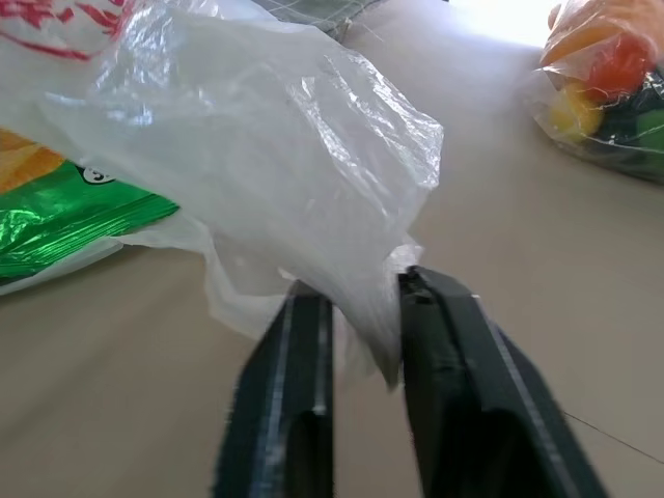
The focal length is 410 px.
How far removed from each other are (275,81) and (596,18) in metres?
0.242

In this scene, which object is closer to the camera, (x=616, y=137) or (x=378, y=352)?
(x=378, y=352)

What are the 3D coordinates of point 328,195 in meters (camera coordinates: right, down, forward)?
(0.000, -0.011, 0.085)

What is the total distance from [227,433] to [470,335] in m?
0.041

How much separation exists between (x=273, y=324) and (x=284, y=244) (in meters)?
0.018

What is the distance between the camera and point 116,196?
6.14 inches

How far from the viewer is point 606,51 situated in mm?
224

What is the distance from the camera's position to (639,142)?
22.6 cm

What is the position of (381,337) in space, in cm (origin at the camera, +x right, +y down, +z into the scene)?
(1.1, 1.7, 8.0)

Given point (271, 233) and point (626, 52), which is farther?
point (626, 52)

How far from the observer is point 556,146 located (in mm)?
242

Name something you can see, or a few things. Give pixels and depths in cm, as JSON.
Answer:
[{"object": "bag", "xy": [292, 166], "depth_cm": 8.8}]

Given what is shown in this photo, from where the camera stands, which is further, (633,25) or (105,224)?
(633,25)

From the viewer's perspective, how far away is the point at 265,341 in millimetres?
69

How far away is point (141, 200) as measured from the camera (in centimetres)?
15.8

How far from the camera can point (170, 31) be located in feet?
0.348

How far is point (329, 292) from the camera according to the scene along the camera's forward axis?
79 mm
